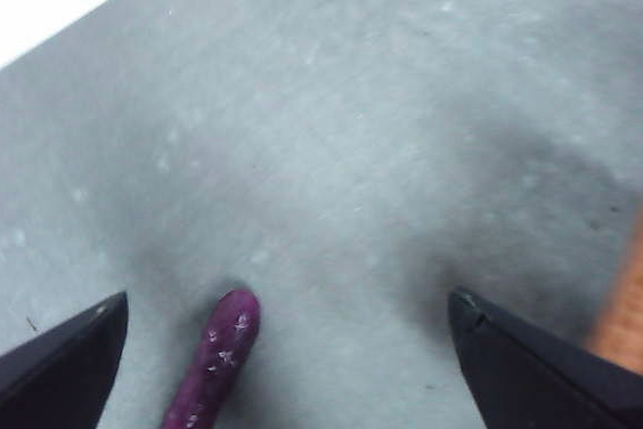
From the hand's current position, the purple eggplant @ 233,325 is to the left.
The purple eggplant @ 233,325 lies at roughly 38.9 centimetres from the camera.
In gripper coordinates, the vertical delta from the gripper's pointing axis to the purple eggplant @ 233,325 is 15.2 centimetres down.
